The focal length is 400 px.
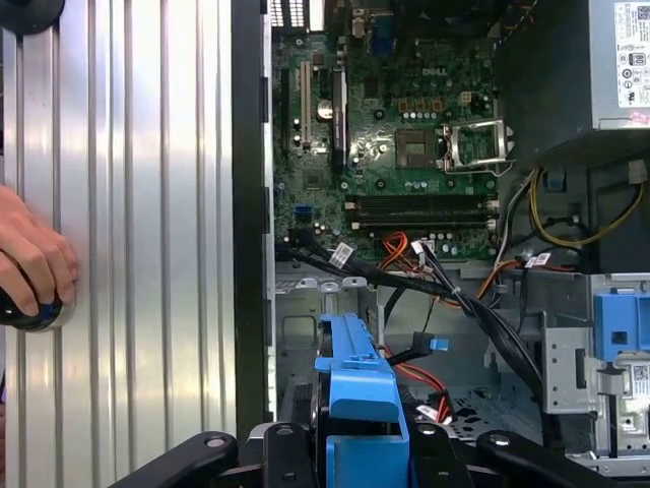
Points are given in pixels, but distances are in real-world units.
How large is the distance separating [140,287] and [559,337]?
401 mm

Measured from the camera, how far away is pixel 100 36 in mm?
447

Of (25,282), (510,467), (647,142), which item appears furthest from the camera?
(25,282)

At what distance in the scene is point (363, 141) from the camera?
432 mm

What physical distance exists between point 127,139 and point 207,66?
121 mm

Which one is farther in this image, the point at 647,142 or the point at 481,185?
the point at 481,185

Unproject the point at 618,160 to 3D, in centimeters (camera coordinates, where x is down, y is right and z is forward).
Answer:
(-8.7, 29.1, 39.2)

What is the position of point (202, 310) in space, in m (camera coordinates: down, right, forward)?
(0.069, -0.133, 0.447)

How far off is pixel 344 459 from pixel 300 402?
0.042 m

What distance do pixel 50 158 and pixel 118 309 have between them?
0.605ft

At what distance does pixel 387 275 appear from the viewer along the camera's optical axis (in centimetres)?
35.9

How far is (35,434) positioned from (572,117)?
610mm

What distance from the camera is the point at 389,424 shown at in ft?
0.362

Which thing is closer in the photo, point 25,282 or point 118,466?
point 25,282

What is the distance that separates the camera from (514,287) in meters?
0.396

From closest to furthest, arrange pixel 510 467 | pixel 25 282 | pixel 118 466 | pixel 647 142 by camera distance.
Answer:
pixel 510 467, pixel 647 142, pixel 25 282, pixel 118 466

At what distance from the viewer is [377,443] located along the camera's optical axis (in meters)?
0.103

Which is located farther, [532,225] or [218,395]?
[218,395]

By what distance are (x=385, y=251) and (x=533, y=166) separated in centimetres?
17.3

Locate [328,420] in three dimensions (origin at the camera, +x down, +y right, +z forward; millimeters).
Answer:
(48, 2, 113)

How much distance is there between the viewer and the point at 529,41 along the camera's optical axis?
37.6 centimetres

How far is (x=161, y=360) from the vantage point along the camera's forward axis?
0.441m

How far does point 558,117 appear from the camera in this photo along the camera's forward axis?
0.334 m
